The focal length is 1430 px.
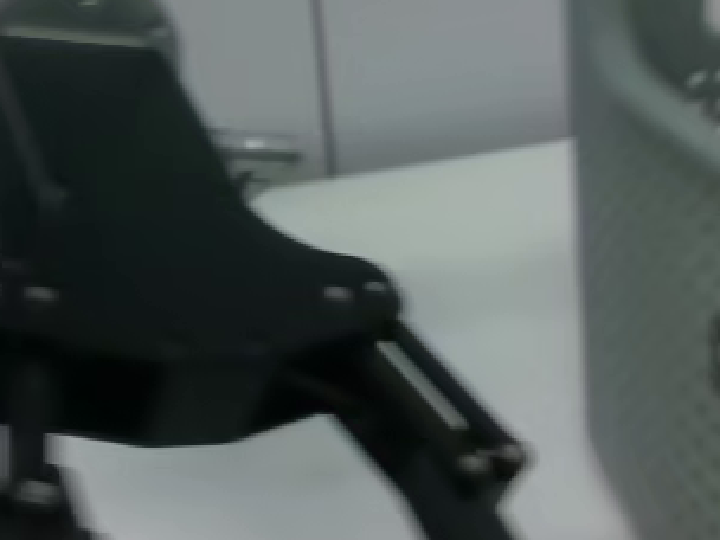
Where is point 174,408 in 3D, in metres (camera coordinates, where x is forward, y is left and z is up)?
(0.298, 0.039, -0.029)

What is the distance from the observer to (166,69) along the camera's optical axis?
0.369 meters

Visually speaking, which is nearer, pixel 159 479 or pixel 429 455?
pixel 429 455

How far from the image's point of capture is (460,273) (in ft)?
2.049

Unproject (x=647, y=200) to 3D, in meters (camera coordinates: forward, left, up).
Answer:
(0.384, -0.075, 0.018)

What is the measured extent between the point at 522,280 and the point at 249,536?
0.651 feet

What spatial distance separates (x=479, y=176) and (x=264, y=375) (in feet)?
1.410

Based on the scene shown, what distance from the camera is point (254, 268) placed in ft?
1.030

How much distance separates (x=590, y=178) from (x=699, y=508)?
101 mm

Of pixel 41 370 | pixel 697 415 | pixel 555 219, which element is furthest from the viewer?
pixel 555 219

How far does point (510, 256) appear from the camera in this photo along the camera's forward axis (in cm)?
63.5

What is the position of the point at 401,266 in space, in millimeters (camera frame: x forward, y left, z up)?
(636, -18, 2)

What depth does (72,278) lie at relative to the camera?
297 millimetres

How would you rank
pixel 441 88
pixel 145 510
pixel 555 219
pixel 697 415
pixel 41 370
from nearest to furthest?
pixel 41 370, pixel 697 415, pixel 145 510, pixel 555 219, pixel 441 88

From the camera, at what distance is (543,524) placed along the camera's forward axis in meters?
0.466

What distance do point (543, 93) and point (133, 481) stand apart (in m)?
0.365

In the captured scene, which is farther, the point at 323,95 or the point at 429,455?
the point at 323,95

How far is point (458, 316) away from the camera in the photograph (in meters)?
0.592

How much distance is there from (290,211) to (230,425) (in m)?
0.396

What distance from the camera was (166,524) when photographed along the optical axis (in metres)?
0.476

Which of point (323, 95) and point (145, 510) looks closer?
point (145, 510)

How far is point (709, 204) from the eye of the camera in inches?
13.60
